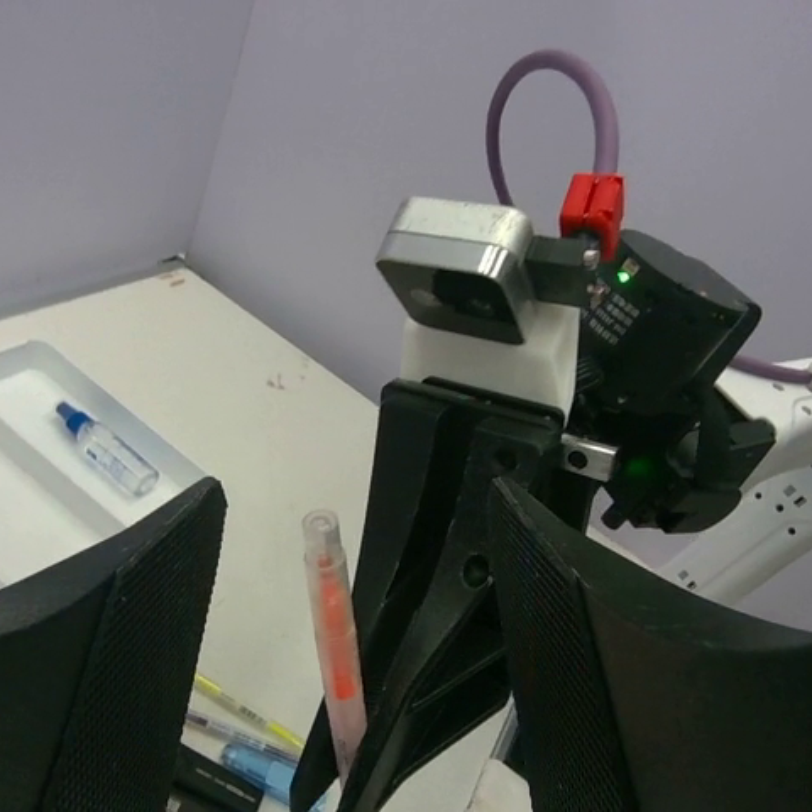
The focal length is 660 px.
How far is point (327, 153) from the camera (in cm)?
87.6
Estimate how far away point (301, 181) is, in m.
0.909
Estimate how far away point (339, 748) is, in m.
0.177
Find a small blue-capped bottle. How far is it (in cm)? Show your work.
Location: (105, 449)
Edge pixels: (55, 407), (152, 490)
Apparent span = sqrt((152 - 55)^2 + (490 - 407)^2) = 128 px
Actual span: about 13.3 cm
Distance = focal length * actual span / apparent span = 660 * 13.3 / 128 = 68.6 cm
